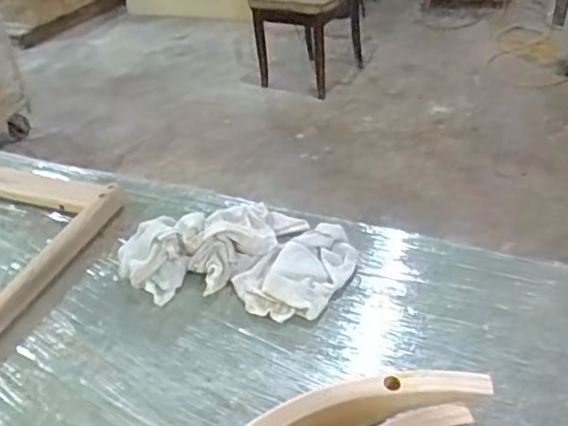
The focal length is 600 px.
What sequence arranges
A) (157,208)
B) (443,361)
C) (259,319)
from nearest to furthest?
(443,361) → (259,319) → (157,208)

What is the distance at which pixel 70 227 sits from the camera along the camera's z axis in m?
0.858

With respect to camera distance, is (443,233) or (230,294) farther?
(443,233)

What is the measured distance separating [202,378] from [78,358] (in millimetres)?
158

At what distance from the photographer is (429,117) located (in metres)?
2.875

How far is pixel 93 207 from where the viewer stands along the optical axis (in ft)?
2.989

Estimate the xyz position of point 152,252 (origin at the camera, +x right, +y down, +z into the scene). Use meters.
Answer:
(-0.174, 0.051, 0.786)

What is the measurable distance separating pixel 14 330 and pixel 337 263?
0.415 meters

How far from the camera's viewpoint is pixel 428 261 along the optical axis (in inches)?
31.22

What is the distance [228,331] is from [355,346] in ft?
0.509

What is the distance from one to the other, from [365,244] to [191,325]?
0.256 meters

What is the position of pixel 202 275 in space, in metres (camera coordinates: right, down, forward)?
(-0.108, 0.084, 0.796)

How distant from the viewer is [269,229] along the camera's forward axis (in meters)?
0.845

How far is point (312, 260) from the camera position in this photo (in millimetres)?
776

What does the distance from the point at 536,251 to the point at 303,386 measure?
1.751 m

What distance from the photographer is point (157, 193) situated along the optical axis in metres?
0.990

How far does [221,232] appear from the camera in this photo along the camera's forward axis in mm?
809

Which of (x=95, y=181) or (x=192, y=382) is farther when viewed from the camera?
(x=95, y=181)

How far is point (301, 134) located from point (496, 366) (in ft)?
7.345

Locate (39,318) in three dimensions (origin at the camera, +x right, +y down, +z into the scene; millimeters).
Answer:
(-316, 136, 771)

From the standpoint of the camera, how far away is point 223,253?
796mm

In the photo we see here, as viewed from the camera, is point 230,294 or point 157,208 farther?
point 157,208

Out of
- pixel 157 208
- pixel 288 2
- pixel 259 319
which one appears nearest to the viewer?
pixel 259 319
